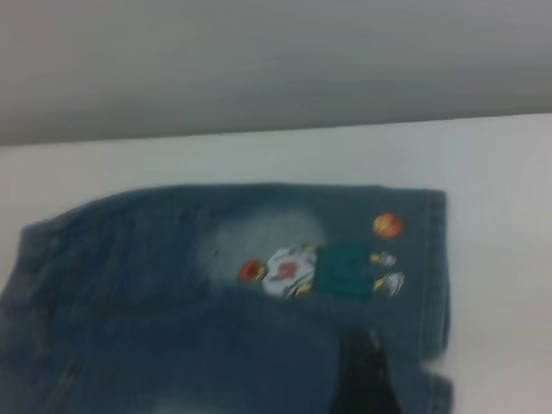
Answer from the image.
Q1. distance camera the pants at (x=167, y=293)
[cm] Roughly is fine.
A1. 60 centimeters.

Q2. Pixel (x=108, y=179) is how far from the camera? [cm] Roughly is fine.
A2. 78 centimeters.

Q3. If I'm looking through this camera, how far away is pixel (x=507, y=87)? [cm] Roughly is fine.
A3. 69 centimeters.

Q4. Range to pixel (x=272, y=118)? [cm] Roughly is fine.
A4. 82 centimeters.

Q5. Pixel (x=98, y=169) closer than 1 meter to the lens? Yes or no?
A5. Yes.

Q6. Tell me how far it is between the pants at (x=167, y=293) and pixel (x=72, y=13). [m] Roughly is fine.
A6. 0.42 meters.

